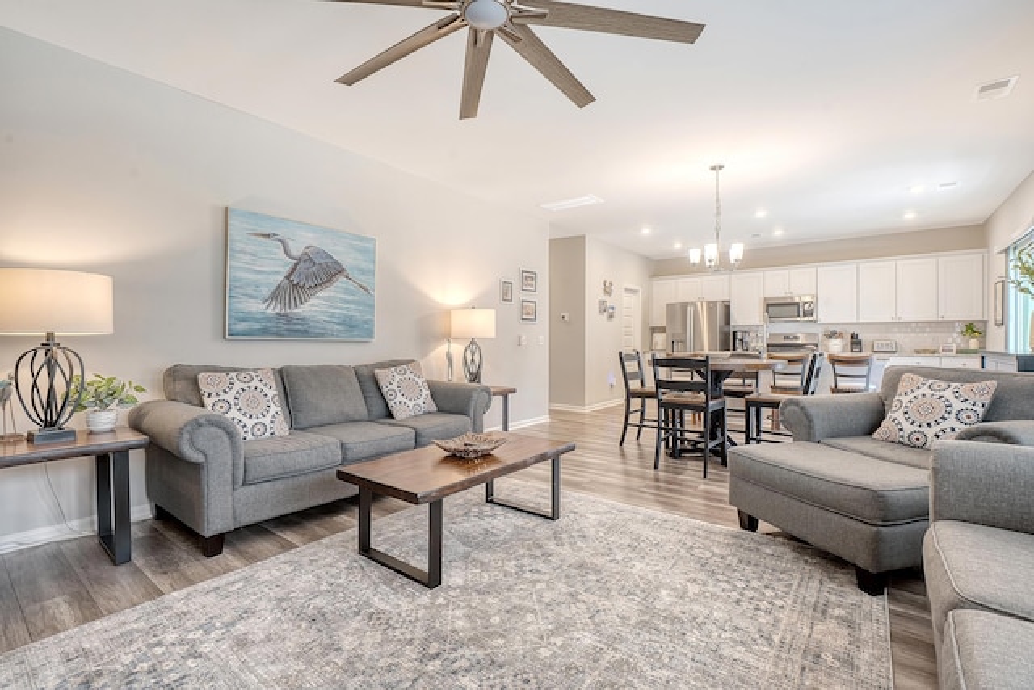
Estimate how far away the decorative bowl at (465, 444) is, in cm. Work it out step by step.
Opposite edges: (433, 441), (506, 441)
Real span ≈ 37.7 cm
Span in pixels = 506 − 433 = 73 px
Focal length ≈ 490 px
Depth = focal length × real span ÷ span in pixels = 490 × 37.7 ÷ 73 = 253.1 cm
